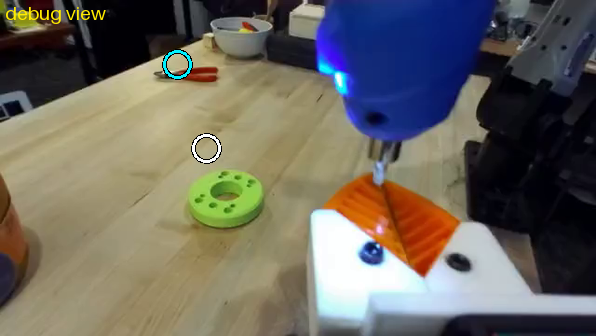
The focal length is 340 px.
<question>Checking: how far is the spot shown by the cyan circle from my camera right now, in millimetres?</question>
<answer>about 791 mm</answer>
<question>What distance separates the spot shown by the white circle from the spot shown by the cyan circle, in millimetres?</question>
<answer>about 378 mm</answer>
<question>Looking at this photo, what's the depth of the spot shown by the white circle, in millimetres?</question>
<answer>about 513 mm</answer>
